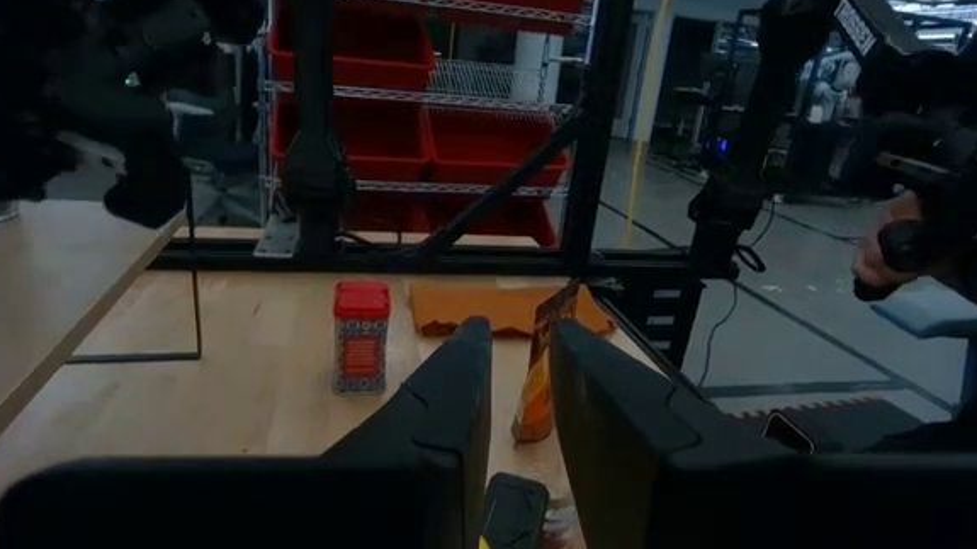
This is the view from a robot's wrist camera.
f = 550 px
The estimated width of the red-lidded tin at pixel [361, 299] is 0.041m.
The actual length of the red-lidded tin at pixel [361, 299] is close to 0.096m.
The photo places the red-lidded tin at pixel [361, 299] at a depth of 0.461m.
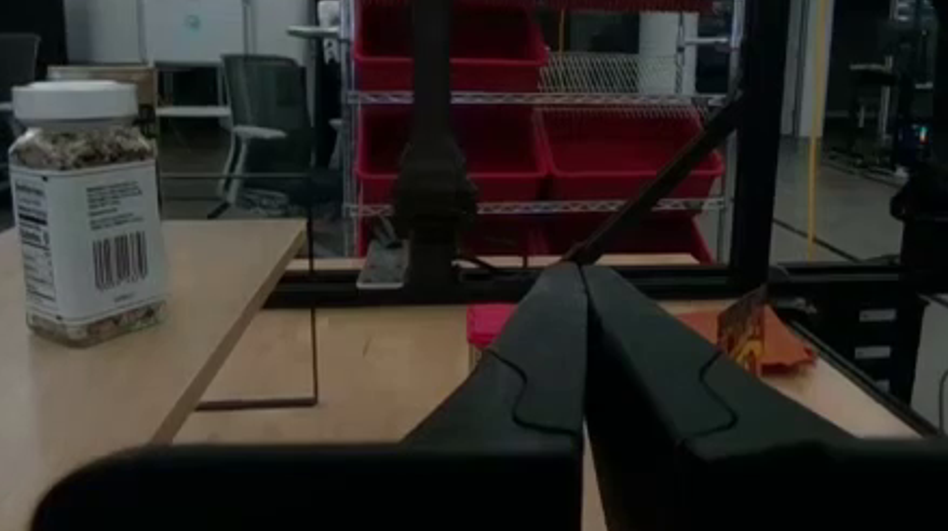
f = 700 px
The actual length of the white-lidded jar at pixel [83, 173] is close to 0.109m.
The photo places the white-lidded jar at pixel [83, 173] at a depth of 0.280m.
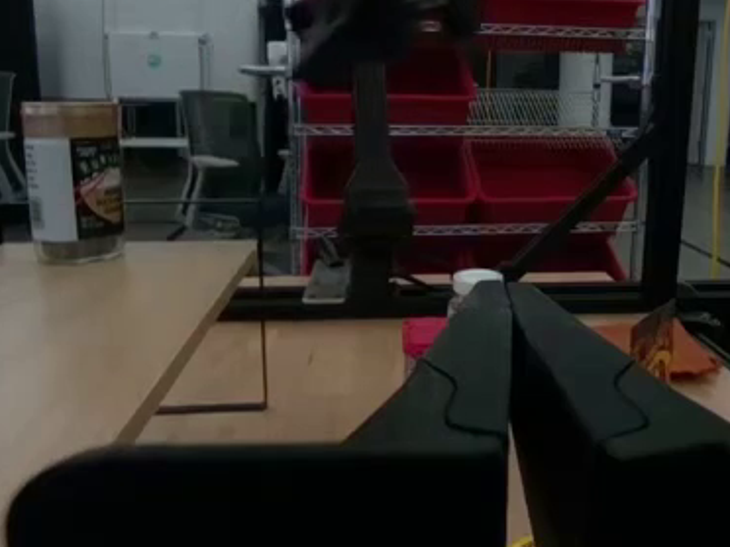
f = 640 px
The actual length of the tan cylinder at pixel [67, 128] is close to 0.107m.
The photo places the tan cylinder at pixel [67, 128] at a depth of 0.417m.
